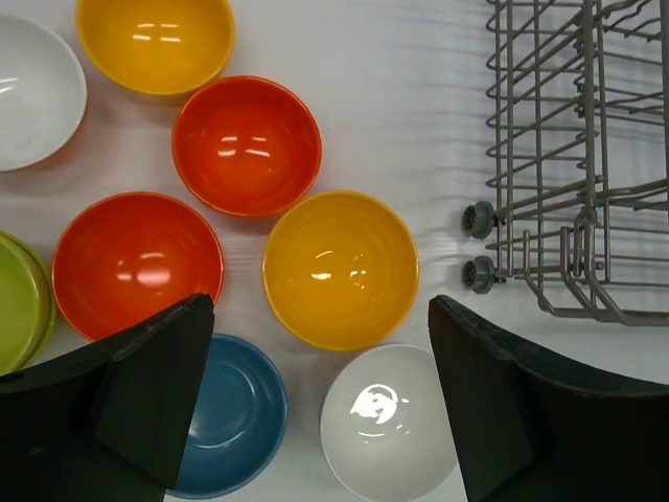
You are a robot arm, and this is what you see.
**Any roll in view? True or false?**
false

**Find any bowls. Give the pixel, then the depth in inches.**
(339, 268), 13.4 inches

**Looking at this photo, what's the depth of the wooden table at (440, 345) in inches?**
can't see any wooden table

